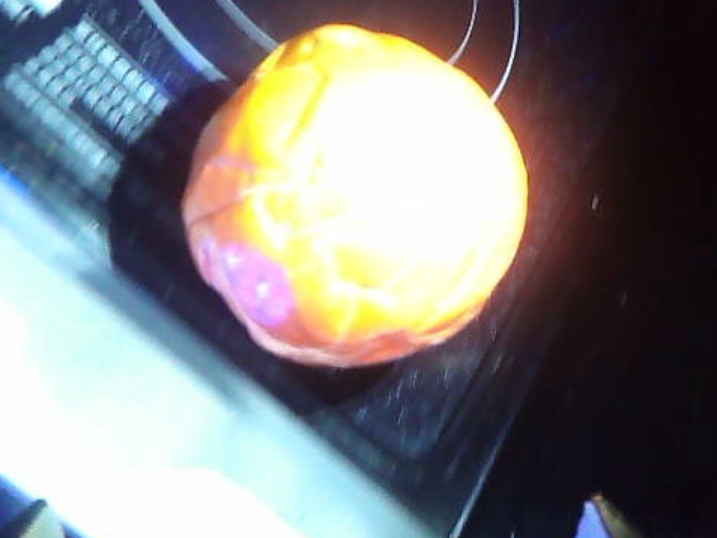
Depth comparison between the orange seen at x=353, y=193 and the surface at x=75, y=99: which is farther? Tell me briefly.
That's the surface at x=75, y=99.
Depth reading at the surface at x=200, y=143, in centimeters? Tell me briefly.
Depth: 15 centimeters.
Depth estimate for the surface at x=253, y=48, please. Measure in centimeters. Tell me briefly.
Its depth is about 20 centimeters.
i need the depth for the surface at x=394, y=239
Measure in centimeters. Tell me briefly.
Its depth is about 13 centimeters.
